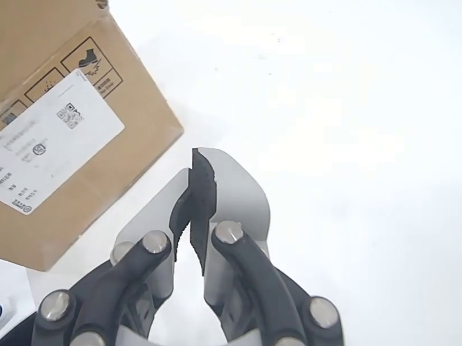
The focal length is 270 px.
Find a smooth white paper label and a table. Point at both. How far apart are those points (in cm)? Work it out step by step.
Smooth white paper label: at (42, 143), depth ≈ 24.6 cm
Table: at (353, 107), depth ≈ 26.4 cm
Difference across the image ≈ 30.0 cm
Depth difference = 26.4 − 24.6 = 1.8 cm
Total distance = √(difference across the image² + depth difference²) = √(30.0² + 1.8²) = 30.1 cm
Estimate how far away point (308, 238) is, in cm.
22.0
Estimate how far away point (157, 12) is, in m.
0.563
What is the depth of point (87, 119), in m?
0.262
